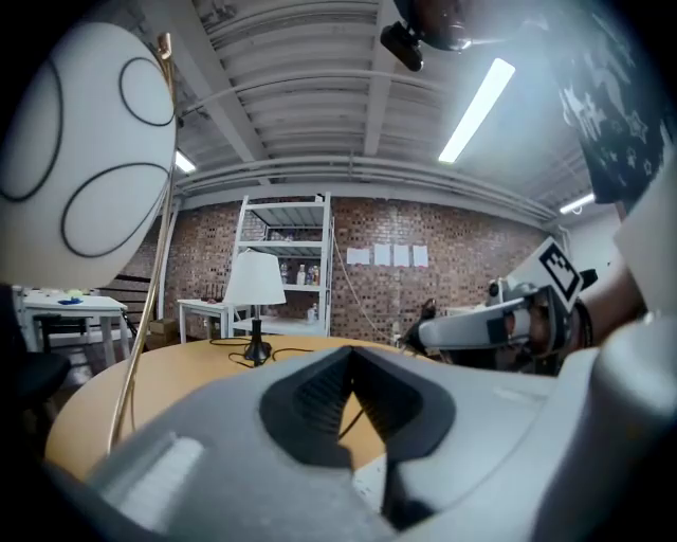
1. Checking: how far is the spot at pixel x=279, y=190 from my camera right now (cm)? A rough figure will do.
210
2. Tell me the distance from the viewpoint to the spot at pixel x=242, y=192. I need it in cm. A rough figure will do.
210
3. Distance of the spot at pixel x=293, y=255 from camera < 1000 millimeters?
Nope
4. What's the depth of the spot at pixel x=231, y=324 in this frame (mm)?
1268
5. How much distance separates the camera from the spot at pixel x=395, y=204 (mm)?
2078
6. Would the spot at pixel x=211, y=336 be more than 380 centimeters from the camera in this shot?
Nope
